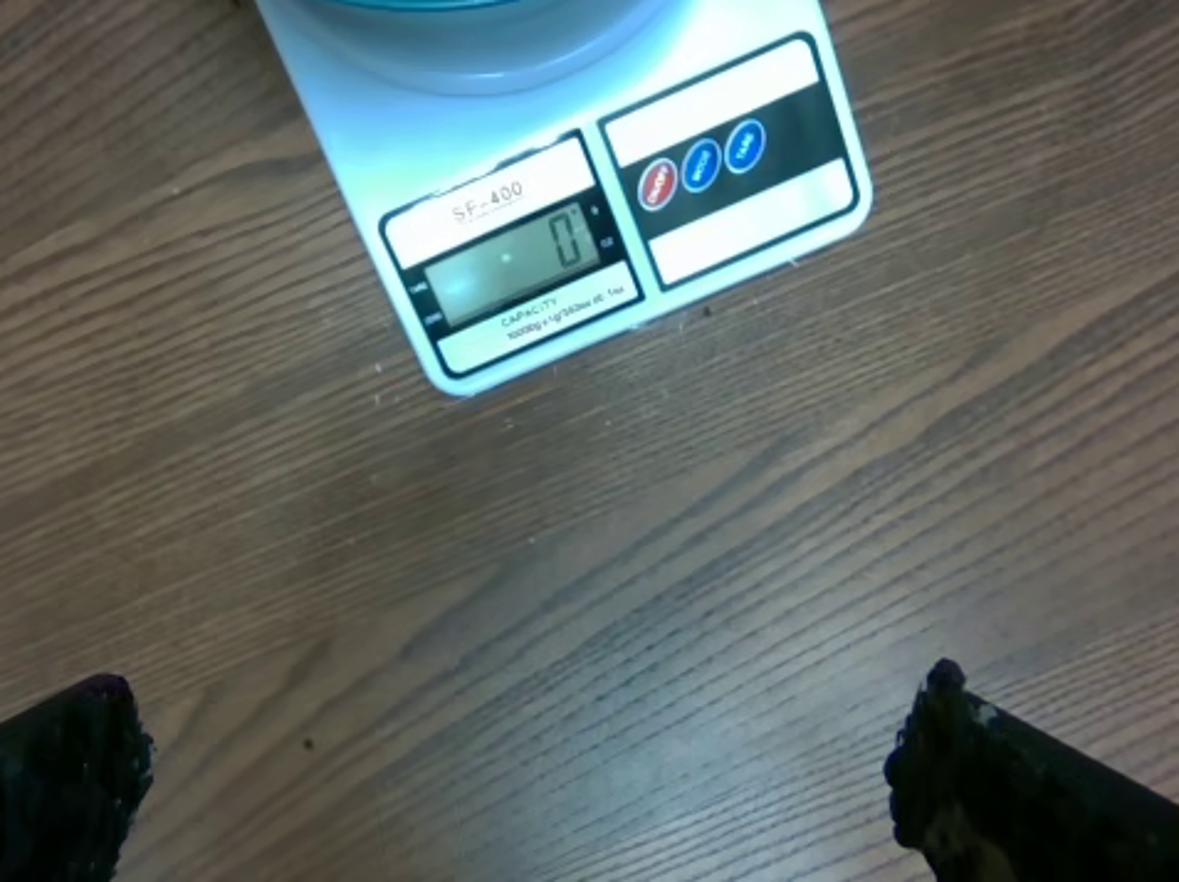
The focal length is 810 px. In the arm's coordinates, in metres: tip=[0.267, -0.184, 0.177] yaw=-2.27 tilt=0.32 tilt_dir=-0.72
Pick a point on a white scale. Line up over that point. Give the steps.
White scale: pixel (591, 142)
Spot straight below the gripper: (530, 462)
Offset right in the picture ≈ 0.017 m
Offset up in the picture ≈ 0.102 m
Picture right, in the arm's axes = (cos(yaw), sin(yaw)) = (cos(-2.27), sin(-2.27)) = (-0.644, -0.765)
Picture up, in the arm's axes = (-sin(yaw), cos(yaw)) = (0.765, -0.644)
Move = offset right × picture right + offset up × picture up = 0.017 × (-0.644, -0.765) + 0.102 × (0.765, -0.644) = (0.067, -0.079) m
Target = tip + move = (0.267, -0.184) + (0.067, -0.079) = (0.334, -0.263) m
Distance to move = √(0.067² + (-0.079)²) = 0.104 m
Already lined up (within 0.02 m)? 0.104 ≥ 0.02, so no
